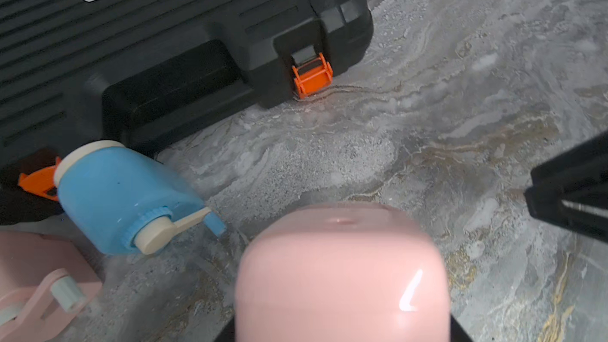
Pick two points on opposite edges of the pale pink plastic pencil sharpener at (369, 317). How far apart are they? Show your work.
Actual size ≈ 5.1 cm
Endpoints: (235, 317), (449, 317)
Apparent size = 449 - 235 = 214 px
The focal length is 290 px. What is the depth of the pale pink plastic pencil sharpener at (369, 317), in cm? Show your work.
Depth = focal length * actual size / apparent size = 290 * 5.1 / 214 = 6.9 cm
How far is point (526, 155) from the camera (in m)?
0.272
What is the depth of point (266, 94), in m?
0.261
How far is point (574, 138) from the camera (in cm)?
27.5
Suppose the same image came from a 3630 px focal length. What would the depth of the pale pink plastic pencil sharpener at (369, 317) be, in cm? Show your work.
Depth = focal length * actual size / apparent size = 3630 * 5.1 / 214 = 86.5 cm
